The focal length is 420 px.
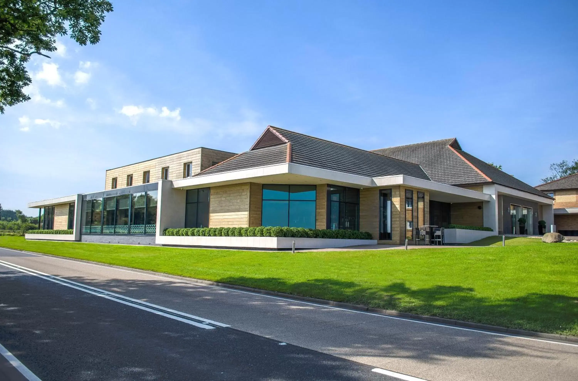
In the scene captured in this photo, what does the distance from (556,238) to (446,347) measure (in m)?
17.7

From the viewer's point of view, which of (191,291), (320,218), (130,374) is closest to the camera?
(130,374)

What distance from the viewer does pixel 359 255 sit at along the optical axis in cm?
1920

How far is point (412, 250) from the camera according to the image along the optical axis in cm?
1944

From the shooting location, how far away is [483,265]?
14.5 meters

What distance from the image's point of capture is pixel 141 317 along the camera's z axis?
838 cm

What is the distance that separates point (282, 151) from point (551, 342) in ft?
66.8

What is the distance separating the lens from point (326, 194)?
25984 millimetres

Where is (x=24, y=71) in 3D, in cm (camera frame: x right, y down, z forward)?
(-926, -417, 1476)

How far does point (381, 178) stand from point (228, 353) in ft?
71.9

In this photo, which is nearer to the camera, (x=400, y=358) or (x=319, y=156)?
(x=400, y=358)

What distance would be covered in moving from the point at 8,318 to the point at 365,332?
6892mm

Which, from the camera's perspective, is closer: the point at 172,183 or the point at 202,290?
the point at 202,290

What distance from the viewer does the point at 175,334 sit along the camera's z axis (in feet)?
23.1

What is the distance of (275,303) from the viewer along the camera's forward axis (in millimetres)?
10852

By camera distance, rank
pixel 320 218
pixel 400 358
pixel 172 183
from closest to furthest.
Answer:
pixel 400 358
pixel 320 218
pixel 172 183

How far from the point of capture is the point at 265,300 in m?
11.3

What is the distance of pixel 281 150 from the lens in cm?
2688

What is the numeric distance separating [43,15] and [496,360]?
14.0m

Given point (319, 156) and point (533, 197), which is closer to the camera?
point (319, 156)

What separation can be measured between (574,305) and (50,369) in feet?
34.2

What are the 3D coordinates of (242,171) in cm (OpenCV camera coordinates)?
(-278, -116, 2542)

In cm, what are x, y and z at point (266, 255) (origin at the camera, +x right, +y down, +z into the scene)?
(-110, 315, 2033)
